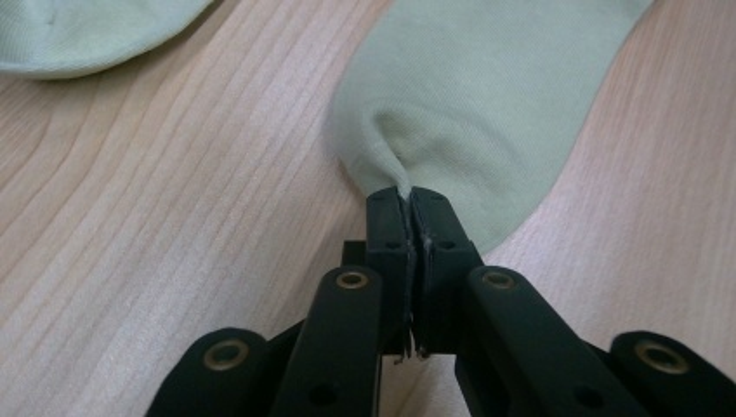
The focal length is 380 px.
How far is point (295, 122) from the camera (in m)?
0.12
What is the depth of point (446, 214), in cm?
8.9
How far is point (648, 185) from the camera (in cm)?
12.1
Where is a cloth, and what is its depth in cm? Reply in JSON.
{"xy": [464, 98], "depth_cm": 11.0}
